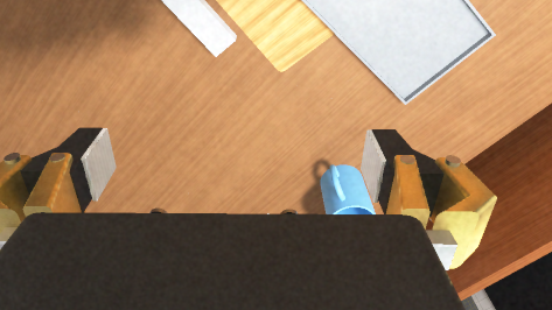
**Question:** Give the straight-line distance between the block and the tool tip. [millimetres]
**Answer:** roughly 397 mm

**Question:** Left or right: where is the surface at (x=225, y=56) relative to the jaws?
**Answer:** It's left for the surface at (x=225, y=56).

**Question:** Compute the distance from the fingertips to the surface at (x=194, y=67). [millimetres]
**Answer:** About 442 mm from the surface at (x=194, y=67).

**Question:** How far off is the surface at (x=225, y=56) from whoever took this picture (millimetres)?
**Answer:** Its depth is about 563 mm.

